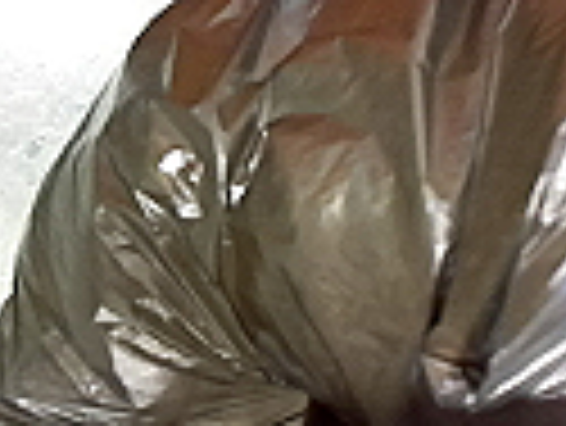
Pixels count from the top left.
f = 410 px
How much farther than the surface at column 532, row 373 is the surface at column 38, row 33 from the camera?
9.0 inches.
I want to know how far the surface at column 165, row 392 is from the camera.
5.4 inches.
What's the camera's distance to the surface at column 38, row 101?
14.1 inches.
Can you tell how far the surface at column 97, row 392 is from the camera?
5.6 inches.
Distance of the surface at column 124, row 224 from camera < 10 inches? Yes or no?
Yes.
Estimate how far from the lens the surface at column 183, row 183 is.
5.2 inches.
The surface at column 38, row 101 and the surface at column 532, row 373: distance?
15.7 inches.
